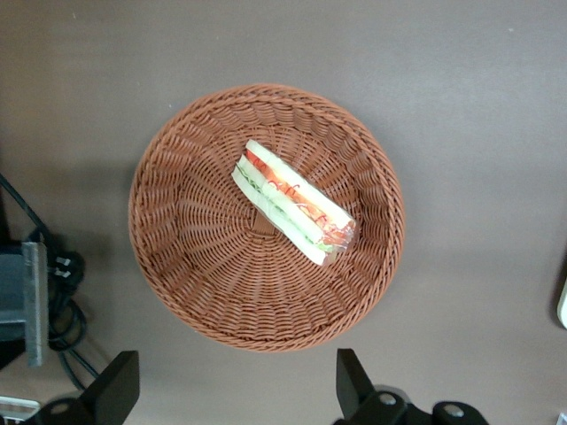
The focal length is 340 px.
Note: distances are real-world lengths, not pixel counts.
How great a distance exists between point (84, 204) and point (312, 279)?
298 millimetres

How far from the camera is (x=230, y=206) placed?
15.52 inches

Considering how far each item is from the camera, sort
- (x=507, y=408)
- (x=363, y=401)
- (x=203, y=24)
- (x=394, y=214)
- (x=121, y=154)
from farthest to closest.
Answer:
(x=507, y=408)
(x=121, y=154)
(x=203, y=24)
(x=394, y=214)
(x=363, y=401)

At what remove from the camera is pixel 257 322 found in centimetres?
41.6

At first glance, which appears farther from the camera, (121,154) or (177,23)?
(121,154)

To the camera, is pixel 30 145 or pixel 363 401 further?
pixel 30 145

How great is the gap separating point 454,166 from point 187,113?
11.64 inches

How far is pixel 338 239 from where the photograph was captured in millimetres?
280

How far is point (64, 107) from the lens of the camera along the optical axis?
0.40 meters

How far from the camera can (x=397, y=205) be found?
0.34 metres

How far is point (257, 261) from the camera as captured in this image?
1.353ft

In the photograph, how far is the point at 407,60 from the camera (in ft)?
1.19

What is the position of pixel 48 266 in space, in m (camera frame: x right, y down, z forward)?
(-0.289, 0.059, 0.414)

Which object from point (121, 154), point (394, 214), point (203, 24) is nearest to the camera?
point (394, 214)

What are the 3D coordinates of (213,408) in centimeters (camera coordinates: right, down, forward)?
(-10.4, 27.7, 49.4)

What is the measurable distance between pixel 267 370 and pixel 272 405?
60 mm

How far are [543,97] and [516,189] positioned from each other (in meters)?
0.10

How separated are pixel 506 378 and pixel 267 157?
43.0 centimetres

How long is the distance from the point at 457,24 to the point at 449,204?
19.1 centimetres

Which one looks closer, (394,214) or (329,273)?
(394,214)

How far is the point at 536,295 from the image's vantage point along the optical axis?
1.386ft

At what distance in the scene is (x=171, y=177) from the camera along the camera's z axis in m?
0.39

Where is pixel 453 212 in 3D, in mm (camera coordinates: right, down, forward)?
(196, -6, 402)
